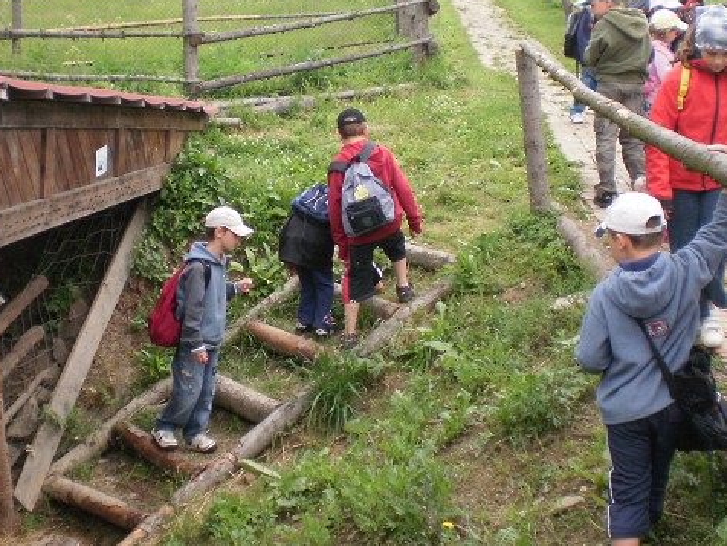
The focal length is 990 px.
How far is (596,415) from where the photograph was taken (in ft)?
15.6

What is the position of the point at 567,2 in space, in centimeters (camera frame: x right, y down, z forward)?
(329, -438, 1615)

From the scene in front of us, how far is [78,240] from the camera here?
23.2 ft

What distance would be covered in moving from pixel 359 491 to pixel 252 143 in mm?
5128

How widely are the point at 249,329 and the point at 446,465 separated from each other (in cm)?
247

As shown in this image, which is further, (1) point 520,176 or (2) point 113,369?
(1) point 520,176

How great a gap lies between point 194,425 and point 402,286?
1629mm

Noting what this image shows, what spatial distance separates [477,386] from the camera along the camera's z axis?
215 inches

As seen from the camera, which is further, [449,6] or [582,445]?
[449,6]

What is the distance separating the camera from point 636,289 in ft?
11.1

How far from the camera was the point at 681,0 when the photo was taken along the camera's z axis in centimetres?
1071

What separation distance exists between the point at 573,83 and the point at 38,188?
10.5 feet

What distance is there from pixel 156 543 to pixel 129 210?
3077mm

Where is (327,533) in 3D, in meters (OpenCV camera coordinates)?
(-0.17, 1.18, 4.60)

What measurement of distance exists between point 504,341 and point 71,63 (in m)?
7.63

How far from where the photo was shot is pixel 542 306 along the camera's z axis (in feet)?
19.0

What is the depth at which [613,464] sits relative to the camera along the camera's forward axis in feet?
11.8

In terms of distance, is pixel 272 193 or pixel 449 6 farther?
pixel 449 6

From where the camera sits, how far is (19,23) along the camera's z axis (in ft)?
36.0

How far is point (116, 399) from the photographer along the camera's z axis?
22.4ft

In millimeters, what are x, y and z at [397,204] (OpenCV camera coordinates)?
(208, -426, 6141)

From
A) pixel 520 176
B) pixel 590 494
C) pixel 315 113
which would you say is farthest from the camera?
pixel 315 113

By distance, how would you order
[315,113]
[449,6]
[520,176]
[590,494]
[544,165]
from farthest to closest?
1. [449,6]
2. [315,113]
3. [520,176]
4. [544,165]
5. [590,494]
